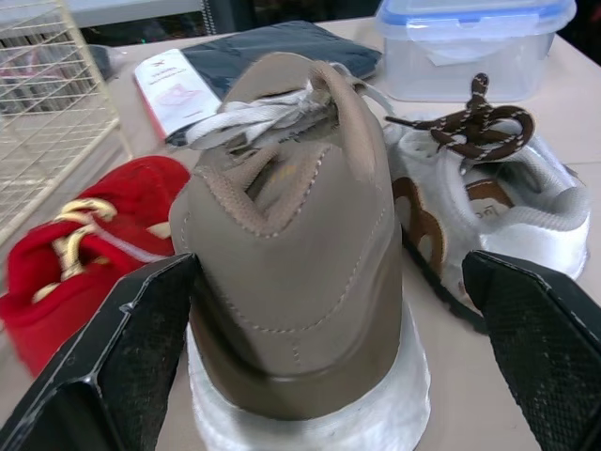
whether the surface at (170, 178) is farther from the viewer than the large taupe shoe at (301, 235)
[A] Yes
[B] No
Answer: [A]
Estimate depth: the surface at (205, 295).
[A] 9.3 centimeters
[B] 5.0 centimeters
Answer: [A]
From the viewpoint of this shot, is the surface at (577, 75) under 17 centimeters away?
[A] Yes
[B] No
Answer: [B]
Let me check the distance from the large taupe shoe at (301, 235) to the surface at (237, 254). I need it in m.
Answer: 0.015 meters.
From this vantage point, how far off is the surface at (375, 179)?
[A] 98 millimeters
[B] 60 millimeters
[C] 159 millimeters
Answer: [A]
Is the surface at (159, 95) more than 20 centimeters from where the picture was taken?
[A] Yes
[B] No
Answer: [A]
